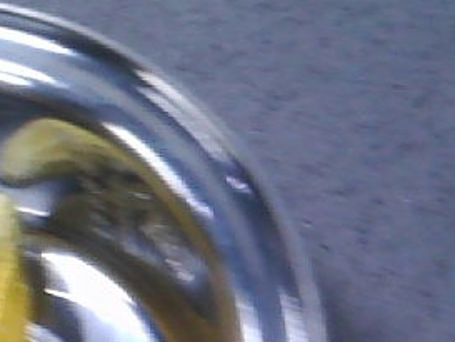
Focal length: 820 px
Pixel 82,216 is 0.086 m above the work surface.
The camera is 0.300 m above the work surface.
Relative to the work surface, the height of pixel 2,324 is 0.086 m.
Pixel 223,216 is 0.136 m above the work surface.
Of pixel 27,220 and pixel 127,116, pixel 27,220 is lower.
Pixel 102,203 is 0.097 m above the work surface.
